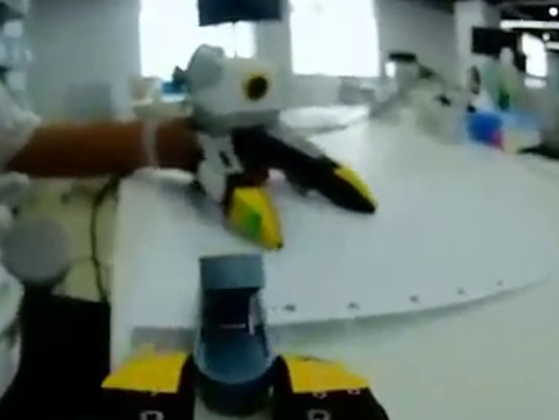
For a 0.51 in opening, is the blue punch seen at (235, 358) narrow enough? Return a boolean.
false
